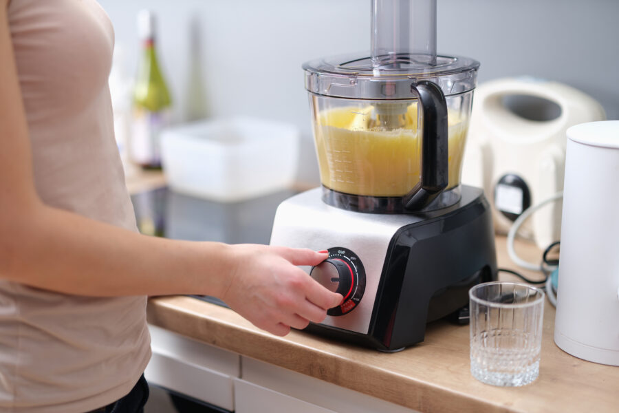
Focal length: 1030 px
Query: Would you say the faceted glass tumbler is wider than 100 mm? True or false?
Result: False
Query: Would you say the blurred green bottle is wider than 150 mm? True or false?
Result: False
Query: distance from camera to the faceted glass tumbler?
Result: 1083 mm
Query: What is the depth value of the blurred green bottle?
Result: 1884 mm
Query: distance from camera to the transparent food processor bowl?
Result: 1140 mm
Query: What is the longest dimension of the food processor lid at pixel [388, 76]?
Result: 191 mm
